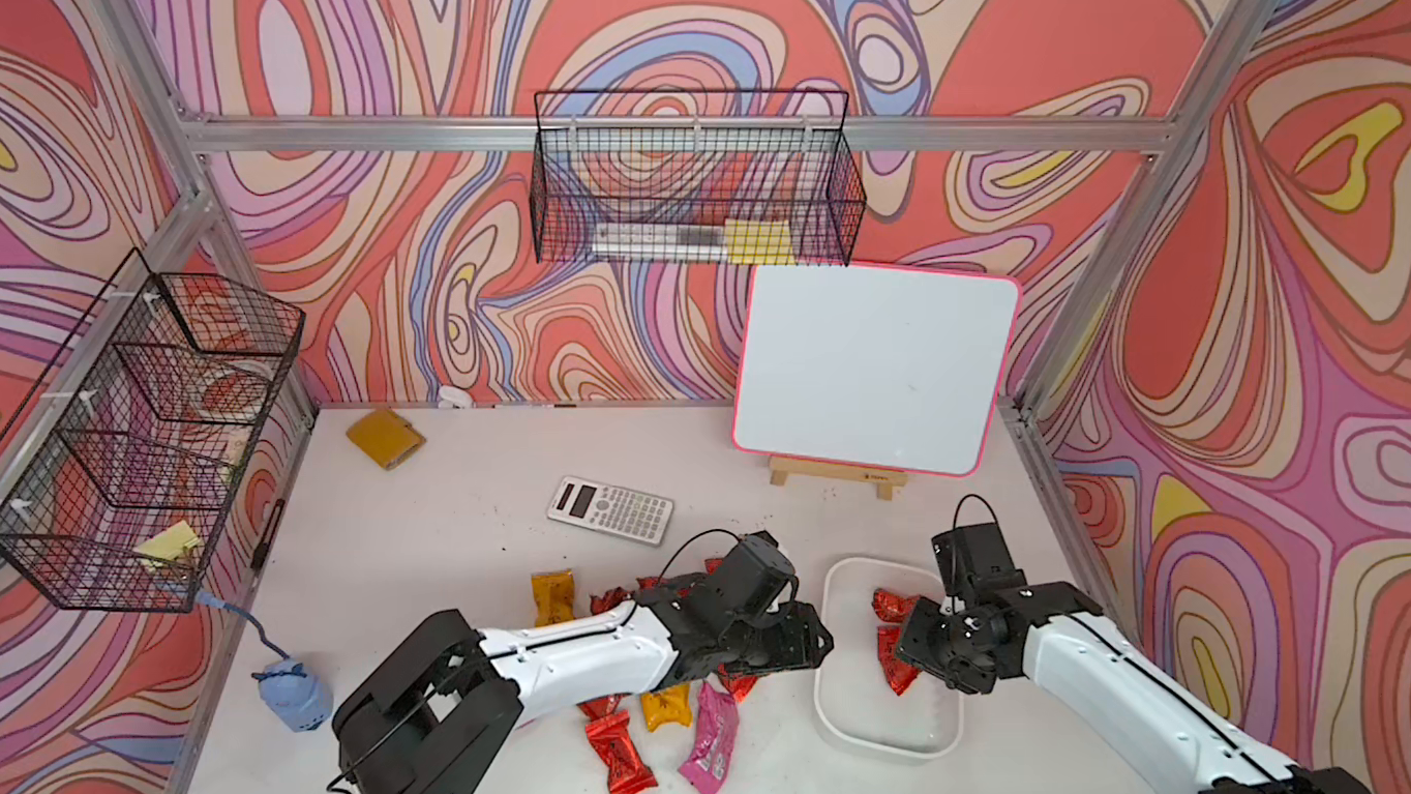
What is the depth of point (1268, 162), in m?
0.80
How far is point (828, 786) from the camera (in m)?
0.86
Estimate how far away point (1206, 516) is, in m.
0.89
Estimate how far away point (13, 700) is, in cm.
68.6
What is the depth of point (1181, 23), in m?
0.83
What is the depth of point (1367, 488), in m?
0.69
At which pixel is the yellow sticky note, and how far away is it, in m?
(177, 537), 0.734 m
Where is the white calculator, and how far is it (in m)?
(632, 513), 1.073 m
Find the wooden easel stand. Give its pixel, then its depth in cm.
(884, 479), 106.6 cm
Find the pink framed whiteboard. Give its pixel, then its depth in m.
(853, 363), 1.032 m
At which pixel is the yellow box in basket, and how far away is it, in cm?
(750, 241), 83.6 cm
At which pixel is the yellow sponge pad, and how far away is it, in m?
(383, 433), 1.181 m
